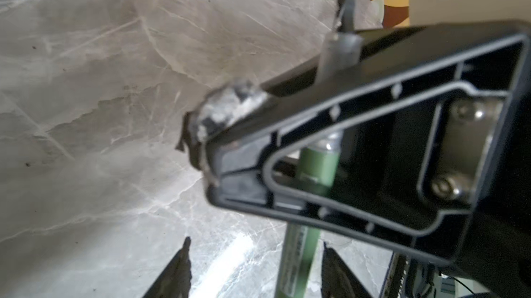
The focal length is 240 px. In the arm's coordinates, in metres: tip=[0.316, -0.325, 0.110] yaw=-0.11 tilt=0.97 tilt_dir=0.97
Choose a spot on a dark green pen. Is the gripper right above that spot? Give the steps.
Dark green pen: at (293, 268)
Going straight down, the gripper lands at: (253, 266)
Offset right in the image ~ -0.002 m
Offset up in the image ~ 0.002 m
Image right, in the arm's axes = (cos(yaw), sin(yaw)) = (cos(-0.11), sin(-0.11)) = (0.994, -0.110)
Image up, in the arm's axes = (-sin(yaw), cos(yaw)) = (0.110, 0.994)
Move = offset right * image right + offset up * image up = -0.002 * (0.994, -0.110) + 0.002 * (0.110, 0.994) = (-0.002, 0.002) m
Target = tip + move = (0.316, -0.325) + (-0.002, 0.002) = (0.314, -0.323) m
Length of the move = sqrt((-0.002)**2 + 0.002**2) = 0.003 m
Lined up (within 0.02 m)? 0.003 < 0.02, so yes
